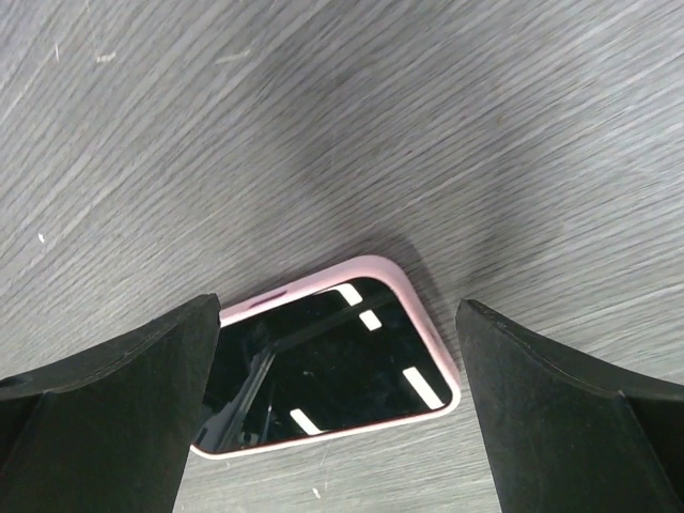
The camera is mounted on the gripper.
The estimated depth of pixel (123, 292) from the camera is 193mm.
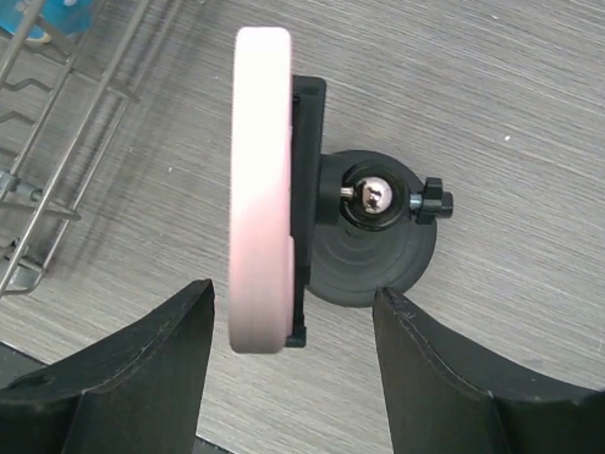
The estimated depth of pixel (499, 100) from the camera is 348mm.
